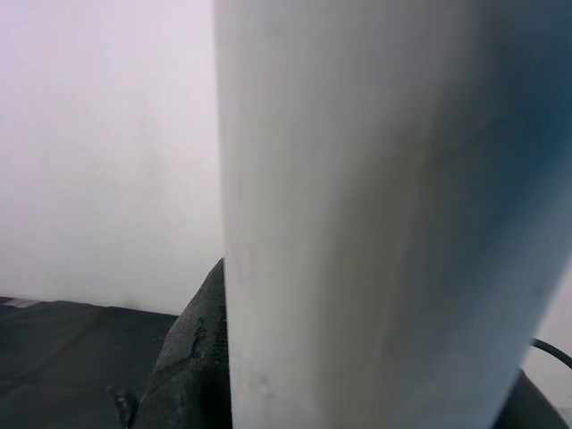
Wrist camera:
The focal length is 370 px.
(1) Which is farther from the spot the photo was taken from, the spot at (216, 296) or the spot at (278, 179)? Answer in a sentence.
Solution: The spot at (278, 179), it's more distant.
(2) I need to know if the spot at (286, 351) is closer than 35 millimeters to the camera. True or false?
Solution: False.
(3) Depth of the white tube located at (384, 224) from the viewer? Tell me briefly.
Solution: Roughly 88 millimeters.
(4) Which is at a greater distance from the camera, the spot at (465, 187) or the spot at (309, 392)? Answer in a sentence.
Solution: I think the spot at (465, 187).
(5) the depth at the spot at (524, 220)? Answer in a sentence.
Solution: I'd say 105 millimeters.
(6) Say the depth of the spot at (480, 146). Tell me briefly.
Solution: 93 millimeters or so.
(7) how far away is the white tube located at (384, 224) from the spot at (309, 392)
Answer in a sentence.
Solution: That's roughly 41 millimeters.
